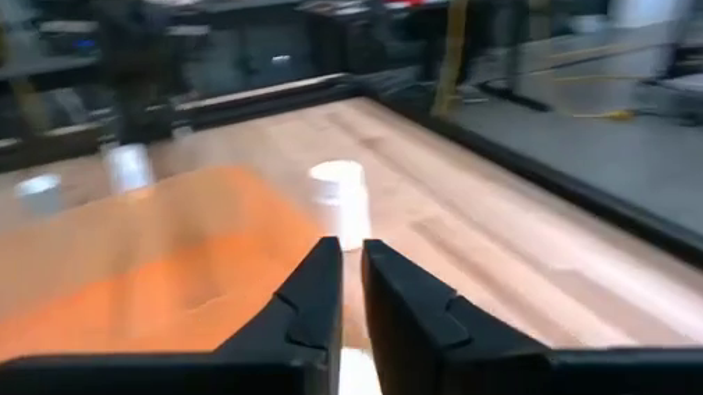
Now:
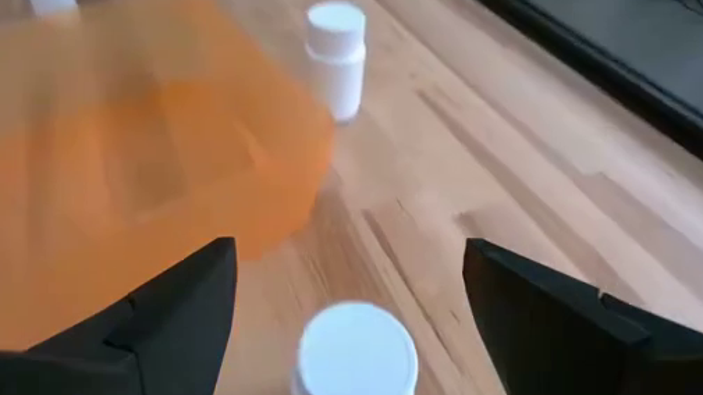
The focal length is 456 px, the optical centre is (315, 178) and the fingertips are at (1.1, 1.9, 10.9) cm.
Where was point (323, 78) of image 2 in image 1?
[327, 217]
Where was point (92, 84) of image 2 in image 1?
[158, 240]
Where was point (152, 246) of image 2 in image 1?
[198, 332]
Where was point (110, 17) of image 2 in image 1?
[173, 192]
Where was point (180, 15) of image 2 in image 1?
[224, 183]
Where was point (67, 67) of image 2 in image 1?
[141, 228]
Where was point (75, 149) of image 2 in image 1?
[144, 287]
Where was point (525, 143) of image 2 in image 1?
[504, 252]
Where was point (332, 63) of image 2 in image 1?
[334, 203]
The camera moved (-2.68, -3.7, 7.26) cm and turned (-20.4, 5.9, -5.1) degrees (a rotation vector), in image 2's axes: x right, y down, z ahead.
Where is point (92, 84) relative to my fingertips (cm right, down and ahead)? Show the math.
Same point in image 1: (158, 240)
Lens distortion: small
Corrected for the turn = (158, 240) rotated by (20.4, -5.9, 5.1) degrees = (101, 57)
Shift in y = 57 - 84 = -27 px
Pixels from centre = 57 - 178 = -121 px
Depth = (focal length × move down - pixels from centre × move ahead) / shift = (456 × (-3.7) - (-121) × 7.26) / (-27) = (-1687.2 - (-878.46)) / (-27) = -808.74 / (-27) = 30.0 cm
Right of the camera = (x - centre x) × depth / focal length = (92 - 315) × 30.0 / 456 = -14.7 cm
Down from the camera = (y - centre y) × depth / focal length = (84 - 178) × 30.0 / 456 = -6.2 cm
From the fingertips = (right, down, depth) - fingertips = (-14.7, -6.2, 30.0) - (1.1, 1.9, 10.9) = (-15.8, -8.1, 19.1) cm
Between the fingers? no
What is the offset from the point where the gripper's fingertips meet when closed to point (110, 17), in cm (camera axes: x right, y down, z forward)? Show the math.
Same point in image 1: (173, 192)
Lens distortion: small, but the shift is too small to rely on once the turn is undone
Estimated depth ≈ 28.9 cm
Right of the camera = (x - centre x) × depth / focal length = (110 - 315) × 28.9 / 456 = -13.0 cm
Down from the camera = (y - centre y) × depth / focal length = (17 - 178) × 28.9 / 456 = -10.2 cm
From the fingertips = (right, down, depth) - fingertips = (-13.0, -10.2, 28.9) - (1.1, 1.9, 10.9) = (-14.1, -12.1, 18.0) cm
Between the fingers? no
